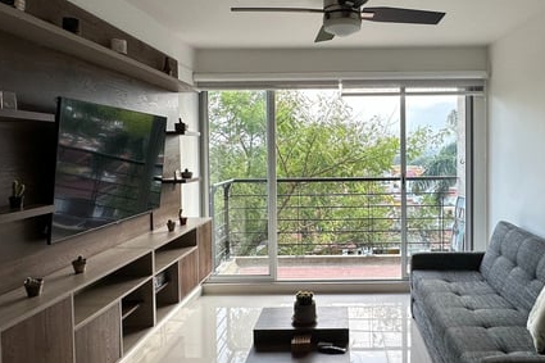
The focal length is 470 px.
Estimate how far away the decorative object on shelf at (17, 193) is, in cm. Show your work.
Endpoints: (18, 179), (15, 211)
True size ≈ 13.3 cm
Size in pixels = √((18 − 15)² + (211 − 179)²) = 32 px
Depth = focal length × true size ÷ size in pixels = 470 × 13.3 ÷ 32 = 195.3 cm
